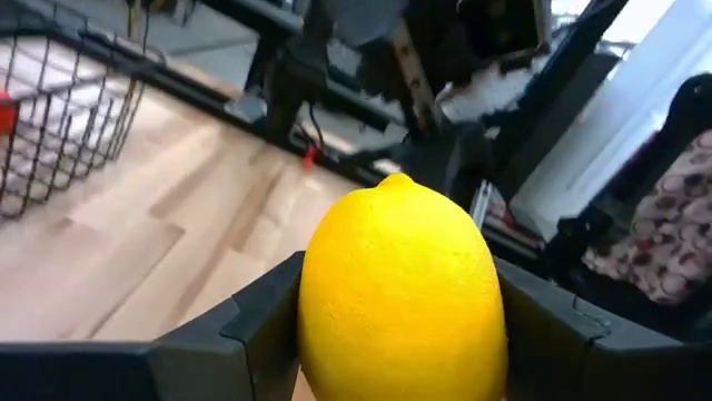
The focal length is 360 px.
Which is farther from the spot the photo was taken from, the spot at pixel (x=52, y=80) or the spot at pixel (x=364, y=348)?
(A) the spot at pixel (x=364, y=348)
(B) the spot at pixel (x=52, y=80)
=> (B) the spot at pixel (x=52, y=80)
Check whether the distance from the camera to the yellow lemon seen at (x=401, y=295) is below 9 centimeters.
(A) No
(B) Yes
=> (B) Yes
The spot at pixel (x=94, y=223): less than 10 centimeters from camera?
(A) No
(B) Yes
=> (A) No
